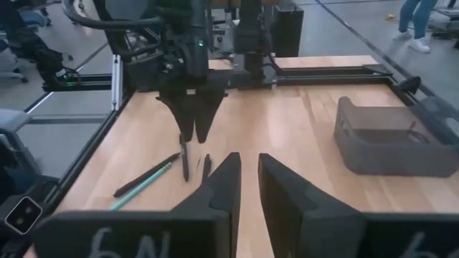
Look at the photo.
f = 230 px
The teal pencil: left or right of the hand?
left

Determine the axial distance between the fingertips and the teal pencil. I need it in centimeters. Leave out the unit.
27.8

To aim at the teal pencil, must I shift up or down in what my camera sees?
down

